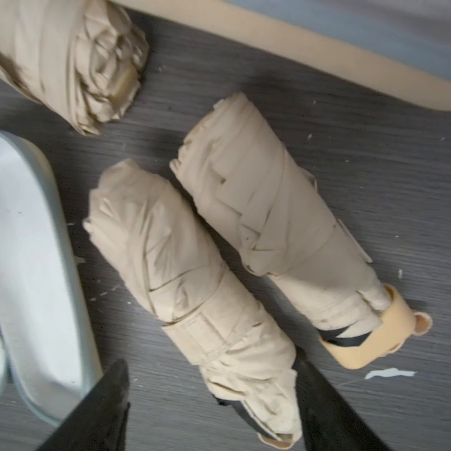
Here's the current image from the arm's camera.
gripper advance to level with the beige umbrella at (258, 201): 4.9 cm
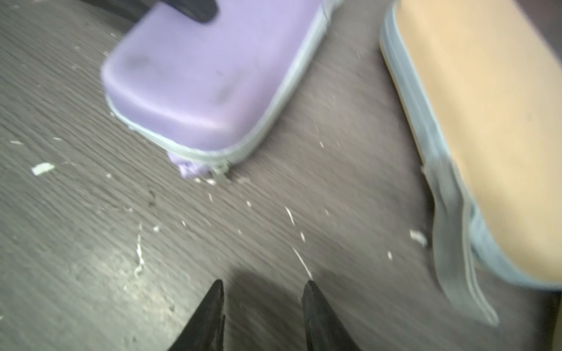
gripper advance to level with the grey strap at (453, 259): 0.6 cm
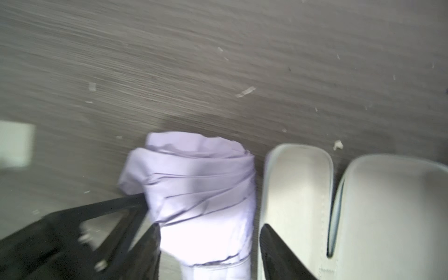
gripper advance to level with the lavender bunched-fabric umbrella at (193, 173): 5.2 cm
